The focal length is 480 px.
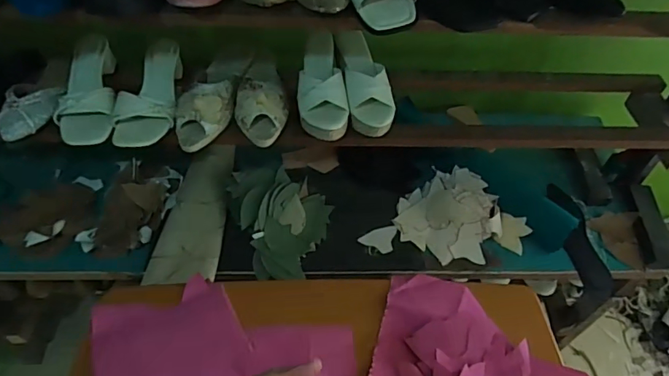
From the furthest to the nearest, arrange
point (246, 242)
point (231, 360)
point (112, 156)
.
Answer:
point (112, 156) > point (246, 242) > point (231, 360)

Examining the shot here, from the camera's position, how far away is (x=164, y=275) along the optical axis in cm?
87.2

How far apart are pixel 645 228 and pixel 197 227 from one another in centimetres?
90.3

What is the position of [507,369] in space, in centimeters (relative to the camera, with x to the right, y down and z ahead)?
(25.9, 27.0, 72.7)

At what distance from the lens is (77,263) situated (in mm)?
932

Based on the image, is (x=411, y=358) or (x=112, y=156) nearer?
(x=411, y=358)

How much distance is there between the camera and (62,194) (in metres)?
0.995

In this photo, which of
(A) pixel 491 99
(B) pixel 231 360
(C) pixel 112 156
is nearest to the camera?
(B) pixel 231 360

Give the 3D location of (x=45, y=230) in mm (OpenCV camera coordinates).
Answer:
(-548, 79, 934)

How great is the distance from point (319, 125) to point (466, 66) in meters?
0.370

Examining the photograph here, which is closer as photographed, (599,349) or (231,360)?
(231,360)

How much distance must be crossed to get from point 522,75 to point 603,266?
419 millimetres

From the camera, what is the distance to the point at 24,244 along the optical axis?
2.983 feet

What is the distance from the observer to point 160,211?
0.971 metres

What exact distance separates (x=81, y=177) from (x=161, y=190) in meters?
0.194

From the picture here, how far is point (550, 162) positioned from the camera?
43.40 inches

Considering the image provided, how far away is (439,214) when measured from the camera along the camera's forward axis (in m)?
0.983

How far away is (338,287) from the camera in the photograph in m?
0.816

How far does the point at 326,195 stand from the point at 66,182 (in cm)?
54.4

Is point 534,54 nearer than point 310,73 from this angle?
No

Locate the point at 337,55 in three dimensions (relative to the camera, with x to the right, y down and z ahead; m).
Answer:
(0.007, -0.240, 0.870)

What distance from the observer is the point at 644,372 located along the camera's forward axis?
140.5 centimetres

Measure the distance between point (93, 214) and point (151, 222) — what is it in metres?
0.122
